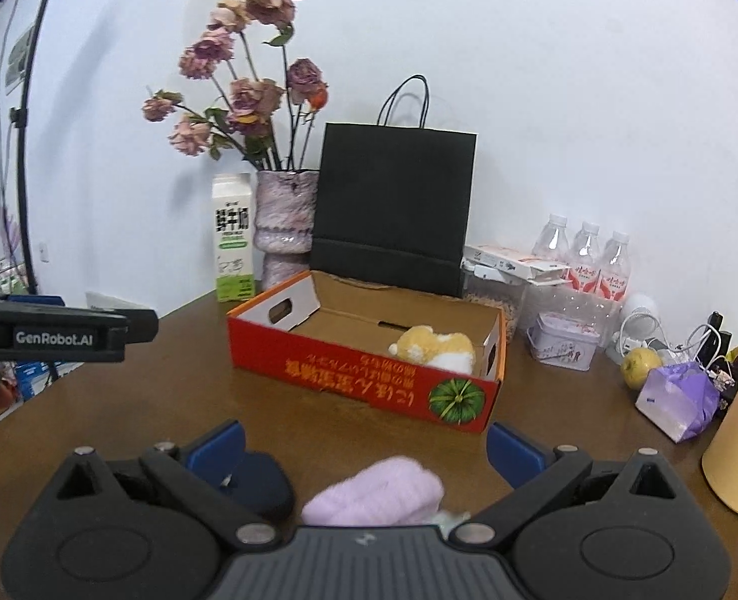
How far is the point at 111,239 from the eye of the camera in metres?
0.941

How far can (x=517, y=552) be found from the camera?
0.046 metres

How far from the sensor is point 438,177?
1.721 feet

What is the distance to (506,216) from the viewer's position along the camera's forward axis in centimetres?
61.7

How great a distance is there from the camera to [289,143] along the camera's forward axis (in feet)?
2.185

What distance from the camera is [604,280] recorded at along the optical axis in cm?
54.5

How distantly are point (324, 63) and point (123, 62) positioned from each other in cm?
67.5

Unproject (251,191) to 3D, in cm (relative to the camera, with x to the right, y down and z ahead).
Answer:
(-20.4, -19.2, 61.1)

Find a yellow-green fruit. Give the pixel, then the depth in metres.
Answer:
(638,364), 0.447 metres

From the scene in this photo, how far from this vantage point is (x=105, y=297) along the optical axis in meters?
1.028

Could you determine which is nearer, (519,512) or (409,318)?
(519,512)

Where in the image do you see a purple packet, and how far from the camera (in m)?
(678, 406), 0.350 m

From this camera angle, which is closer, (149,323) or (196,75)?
(149,323)

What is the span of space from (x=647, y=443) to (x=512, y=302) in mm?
300

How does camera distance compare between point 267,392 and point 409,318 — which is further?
point 409,318

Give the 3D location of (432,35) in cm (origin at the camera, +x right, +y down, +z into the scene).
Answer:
(11.3, -48.5, 54.8)

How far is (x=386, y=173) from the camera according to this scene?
1.817 feet

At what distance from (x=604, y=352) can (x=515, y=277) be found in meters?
0.256

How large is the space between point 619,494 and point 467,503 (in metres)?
0.260
